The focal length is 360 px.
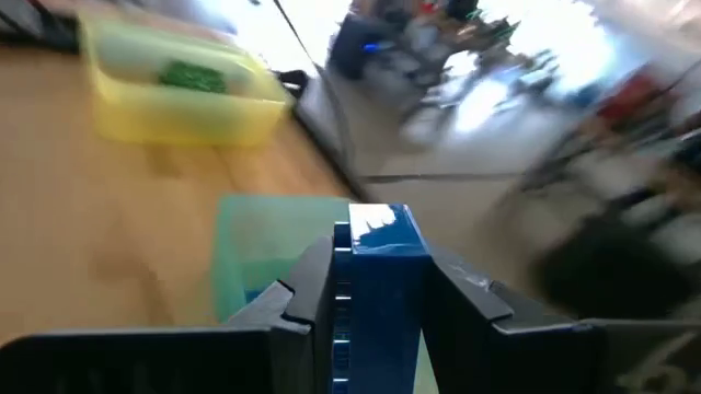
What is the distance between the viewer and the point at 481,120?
12.429 ft

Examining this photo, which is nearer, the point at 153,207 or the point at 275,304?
the point at 275,304

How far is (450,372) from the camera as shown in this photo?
76 mm

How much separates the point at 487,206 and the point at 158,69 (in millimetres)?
2558

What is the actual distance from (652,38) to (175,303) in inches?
156.60

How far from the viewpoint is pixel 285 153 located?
456 millimetres

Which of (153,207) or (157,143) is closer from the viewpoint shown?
(153,207)

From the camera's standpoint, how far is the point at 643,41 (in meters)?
2.937

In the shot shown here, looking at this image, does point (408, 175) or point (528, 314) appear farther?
point (408, 175)

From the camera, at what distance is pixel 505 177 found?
3.102m

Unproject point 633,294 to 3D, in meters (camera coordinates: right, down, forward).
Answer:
(1.551, 0.546, 1.926)

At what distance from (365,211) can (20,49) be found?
44.6 centimetres

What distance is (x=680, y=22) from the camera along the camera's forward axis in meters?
2.809

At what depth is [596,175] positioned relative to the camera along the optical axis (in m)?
2.578

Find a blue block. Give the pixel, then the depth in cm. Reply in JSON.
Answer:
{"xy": [378, 291], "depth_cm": 9.0}

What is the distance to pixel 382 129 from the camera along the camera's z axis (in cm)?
290.0

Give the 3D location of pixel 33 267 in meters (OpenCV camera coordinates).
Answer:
(-0.195, 0.045, 0.219)

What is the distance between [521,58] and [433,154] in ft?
4.682
